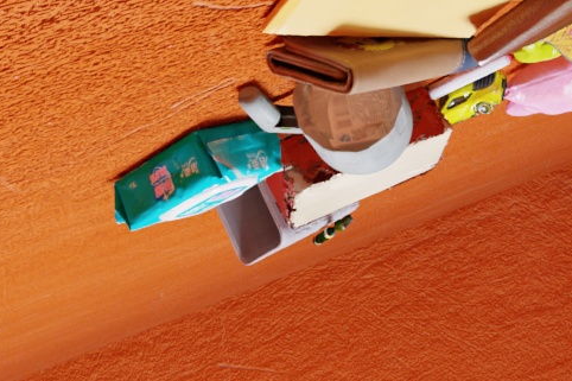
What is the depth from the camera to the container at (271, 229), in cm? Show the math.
Edge pixels: (238, 258), (357, 204)
Physical size parallel to the image plane ≈ 13.4 cm
Apparent size = √((357 - 238)² + (258 - 204)²) = 131 px
Focal length ≈ 1090 px
Distance from the camera = focal length · physical size / apparent size = 1090 · 13.4 / 131 = 111.5 cm
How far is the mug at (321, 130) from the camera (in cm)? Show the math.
Edge pixels: (246, 113), (413, 119)
Physical size parallel to the image plane ≈ 12.5 cm
Apparent size = √((413 - 246)² + (119 - 113)²) = 167 px
Distance from the camera = focal length · physical size / apparent size = 1090 · 12.5 / 167 = 81.6 cm
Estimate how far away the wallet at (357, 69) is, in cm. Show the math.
Edge pixels: (267, 62), (474, 65)
Physical size parallel to the image plane ≈ 13.5 cm
Apparent size = √((474 - 267)² + (65 - 62)²) = 207 px
Distance from the camera = focal length · physical size / apparent size = 1090 · 13.5 / 207 = 71.1 cm
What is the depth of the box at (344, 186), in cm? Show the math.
Edge pixels: (271, 192), (444, 119)
Physical size parallel to the image plane ≈ 17.4 cm
Apparent size = √((444 - 271)² + (192 - 119)²) = 188 px
Distance from the camera = focal length · physical size / apparent size = 1090 · 17.4 / 188 = 100.9 cm
